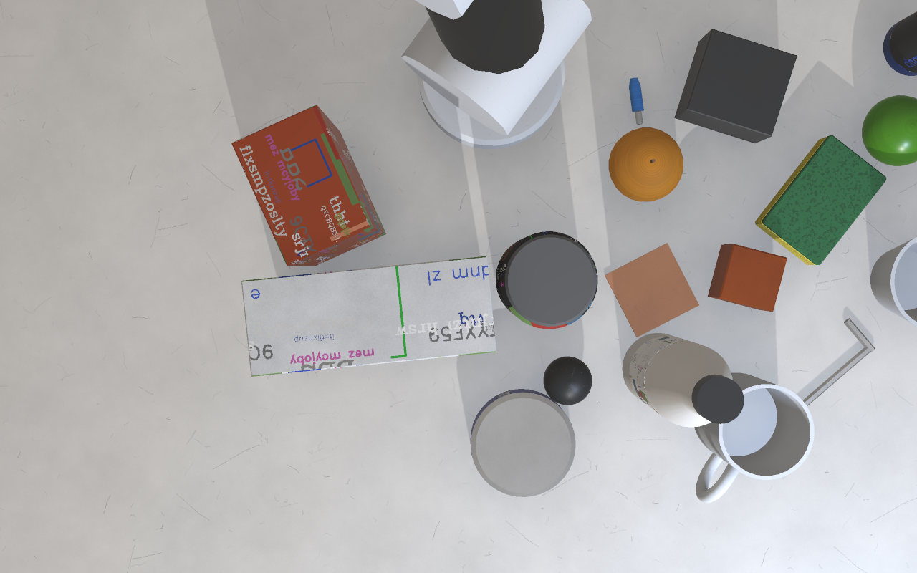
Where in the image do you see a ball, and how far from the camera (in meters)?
(892, 130), 0.912 meters

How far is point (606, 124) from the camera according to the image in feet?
3.166

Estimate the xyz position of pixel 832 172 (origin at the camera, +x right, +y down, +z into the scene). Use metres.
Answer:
(0.302, -0.092, 0.936)

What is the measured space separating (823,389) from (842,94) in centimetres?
24.6

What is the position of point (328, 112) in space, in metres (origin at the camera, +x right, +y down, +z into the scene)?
(-0.108, -0.145, 0.965)

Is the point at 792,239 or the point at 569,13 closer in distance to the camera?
the point at 569,13

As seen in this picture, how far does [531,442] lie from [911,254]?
13.88 inches

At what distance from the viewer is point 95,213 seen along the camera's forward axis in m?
0.966

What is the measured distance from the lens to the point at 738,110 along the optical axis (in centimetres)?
91.2

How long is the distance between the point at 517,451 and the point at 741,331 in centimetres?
21.4

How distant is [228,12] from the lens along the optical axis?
96.4 centimetres

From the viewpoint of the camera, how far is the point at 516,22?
0.674 m

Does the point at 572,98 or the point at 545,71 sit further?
the point at 572,98

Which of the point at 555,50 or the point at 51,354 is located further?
the point at 51,354

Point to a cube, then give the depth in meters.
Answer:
[747,277], 0.922 meters

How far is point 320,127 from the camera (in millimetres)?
805

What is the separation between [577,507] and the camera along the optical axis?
97.0 cm

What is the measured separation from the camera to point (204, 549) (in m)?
0.971

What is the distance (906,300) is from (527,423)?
13.11 inches
